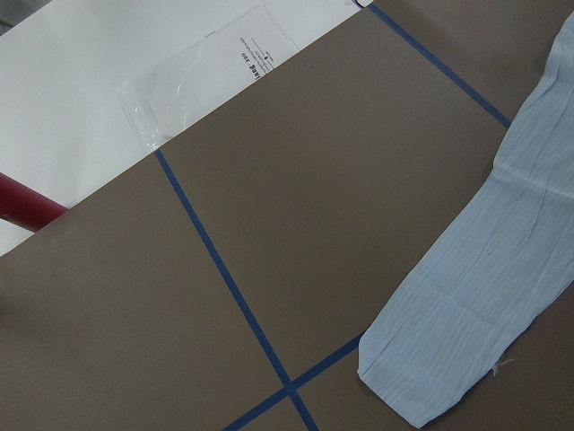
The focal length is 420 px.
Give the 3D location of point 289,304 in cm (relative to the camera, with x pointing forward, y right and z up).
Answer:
(50.3, 0.2, -10.5)

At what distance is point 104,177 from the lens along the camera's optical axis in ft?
2.548

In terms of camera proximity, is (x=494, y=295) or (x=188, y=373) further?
(x=188, y=373)

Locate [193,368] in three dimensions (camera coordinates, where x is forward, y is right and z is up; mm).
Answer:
(502, -113, -181)

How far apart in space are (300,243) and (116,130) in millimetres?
494

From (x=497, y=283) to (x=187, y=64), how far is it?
685 mm

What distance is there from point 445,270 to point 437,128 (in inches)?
7.43

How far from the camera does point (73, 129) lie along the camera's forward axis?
0.841 metres

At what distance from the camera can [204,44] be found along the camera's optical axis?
33.20 inches

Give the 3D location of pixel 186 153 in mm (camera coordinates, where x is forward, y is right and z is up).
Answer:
(623, -150, 97)

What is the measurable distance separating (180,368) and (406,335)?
0.270 meters

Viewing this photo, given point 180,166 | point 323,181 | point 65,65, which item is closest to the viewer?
point 323,181

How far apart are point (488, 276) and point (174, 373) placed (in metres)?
0.383

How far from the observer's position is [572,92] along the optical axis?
0.517 m

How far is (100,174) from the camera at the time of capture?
0.782 m

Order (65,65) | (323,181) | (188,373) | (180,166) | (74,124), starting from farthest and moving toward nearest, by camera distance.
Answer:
(65,65)
(74,124)
(180,166)
(323,181)
(188,373)

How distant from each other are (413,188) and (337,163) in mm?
103

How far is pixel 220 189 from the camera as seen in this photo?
586 millimetres

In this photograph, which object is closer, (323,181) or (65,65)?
(323,181)

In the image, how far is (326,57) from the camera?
628 mm

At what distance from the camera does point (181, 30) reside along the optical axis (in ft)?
2.868

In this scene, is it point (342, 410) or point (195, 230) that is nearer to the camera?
point (342, 410)

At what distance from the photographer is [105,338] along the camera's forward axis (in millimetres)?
543
